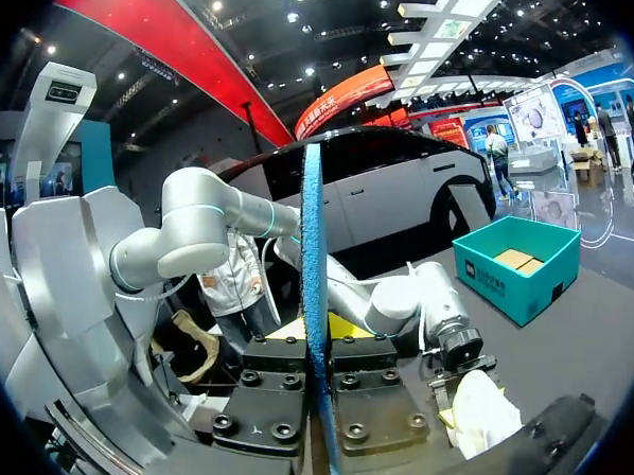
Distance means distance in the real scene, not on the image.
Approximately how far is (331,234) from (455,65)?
22.179 ft

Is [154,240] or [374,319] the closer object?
[154,240]

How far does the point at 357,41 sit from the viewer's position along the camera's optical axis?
12.470 feet

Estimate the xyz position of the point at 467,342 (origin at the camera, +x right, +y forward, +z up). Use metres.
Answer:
(0.229, 0.261, -0.163)

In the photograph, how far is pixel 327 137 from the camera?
2555 millimetres

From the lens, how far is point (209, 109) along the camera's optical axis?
193.24 inches

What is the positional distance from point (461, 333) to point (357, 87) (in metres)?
6.150

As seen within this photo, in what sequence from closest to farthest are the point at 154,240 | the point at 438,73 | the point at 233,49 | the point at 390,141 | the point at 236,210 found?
the point at 154,240, the point at 236,210, the point at 390,141, the point at 233,49, the point at 438,73

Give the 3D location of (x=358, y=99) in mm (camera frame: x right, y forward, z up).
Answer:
(1069, 4937, 3557)

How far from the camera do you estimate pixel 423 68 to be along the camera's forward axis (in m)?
4.581

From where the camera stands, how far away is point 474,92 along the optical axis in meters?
4.842

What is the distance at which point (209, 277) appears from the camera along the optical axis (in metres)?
1.163

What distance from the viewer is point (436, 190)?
2506 millimetres

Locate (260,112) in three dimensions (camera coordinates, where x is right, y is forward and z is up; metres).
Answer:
(-1.509, 5.165, 3.282)

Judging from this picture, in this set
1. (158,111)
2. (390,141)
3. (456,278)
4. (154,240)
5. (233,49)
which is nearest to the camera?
(154,240)

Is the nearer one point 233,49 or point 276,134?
point 233,49

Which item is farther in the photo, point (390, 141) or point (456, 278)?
point (390, 141)

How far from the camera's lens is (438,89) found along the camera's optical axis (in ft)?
16.533

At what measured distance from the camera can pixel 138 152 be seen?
15.573 ft

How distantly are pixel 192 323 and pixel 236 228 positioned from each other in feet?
5.735

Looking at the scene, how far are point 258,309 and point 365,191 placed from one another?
186.6 centimetres

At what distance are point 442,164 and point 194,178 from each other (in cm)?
286.8

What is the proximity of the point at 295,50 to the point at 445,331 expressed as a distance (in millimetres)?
5774
